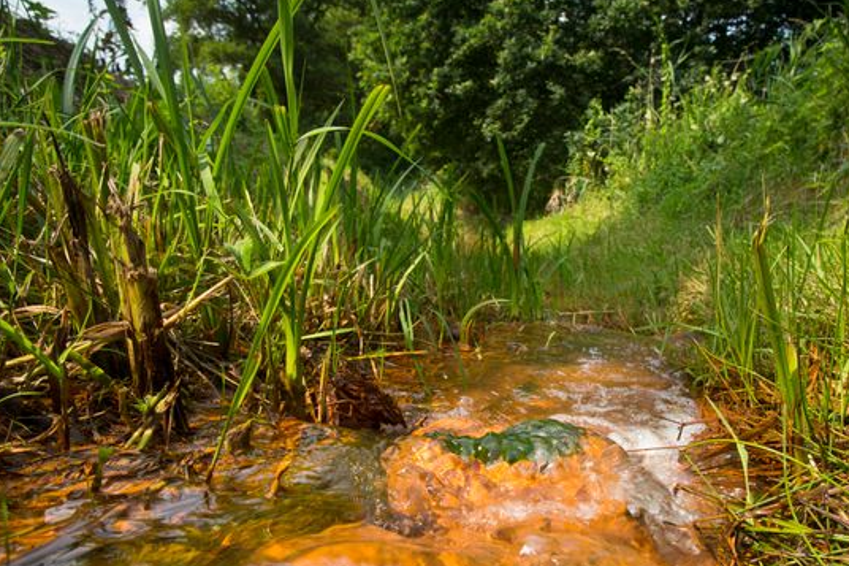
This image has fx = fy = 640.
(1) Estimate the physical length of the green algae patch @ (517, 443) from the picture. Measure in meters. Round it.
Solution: 0.17 meters
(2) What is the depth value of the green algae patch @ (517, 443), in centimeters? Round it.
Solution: 72 centimeters
